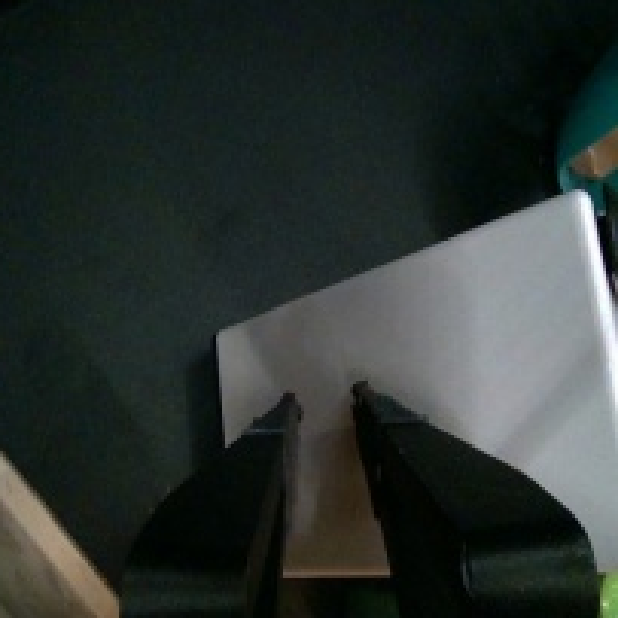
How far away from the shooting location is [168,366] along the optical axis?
0.180m

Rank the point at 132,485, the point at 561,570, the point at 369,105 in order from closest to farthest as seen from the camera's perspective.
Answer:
1. the point at 561,570
2. the point at 132,485
3. the point at 369,105

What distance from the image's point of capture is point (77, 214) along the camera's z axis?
0.579ft

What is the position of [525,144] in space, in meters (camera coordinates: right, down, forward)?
(0.116, -0.066, 0.260)

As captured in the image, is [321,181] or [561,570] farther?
[321,181]

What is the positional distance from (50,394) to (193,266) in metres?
0.062

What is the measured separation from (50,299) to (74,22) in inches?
3.23

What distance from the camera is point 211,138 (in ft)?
0.652

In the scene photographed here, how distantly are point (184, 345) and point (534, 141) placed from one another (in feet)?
0.670

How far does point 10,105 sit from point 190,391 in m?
0.102

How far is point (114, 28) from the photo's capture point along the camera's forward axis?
0.191m

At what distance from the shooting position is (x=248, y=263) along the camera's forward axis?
0.197 meters

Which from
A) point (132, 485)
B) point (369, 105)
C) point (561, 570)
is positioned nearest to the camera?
point (561, 570)

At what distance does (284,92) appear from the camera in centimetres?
21.4

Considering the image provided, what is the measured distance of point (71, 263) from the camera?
17.3cm

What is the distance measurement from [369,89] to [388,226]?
0.165 ft

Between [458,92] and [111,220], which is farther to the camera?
[458,92]

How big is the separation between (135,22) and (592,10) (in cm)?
26.5

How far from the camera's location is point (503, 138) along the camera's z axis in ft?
0.838

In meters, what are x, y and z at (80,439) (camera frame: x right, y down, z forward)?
(-0.081, 0.035, 0.166)

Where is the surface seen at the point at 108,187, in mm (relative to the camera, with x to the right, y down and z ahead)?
(-76, -35, 182)

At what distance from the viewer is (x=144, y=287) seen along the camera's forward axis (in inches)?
7.13
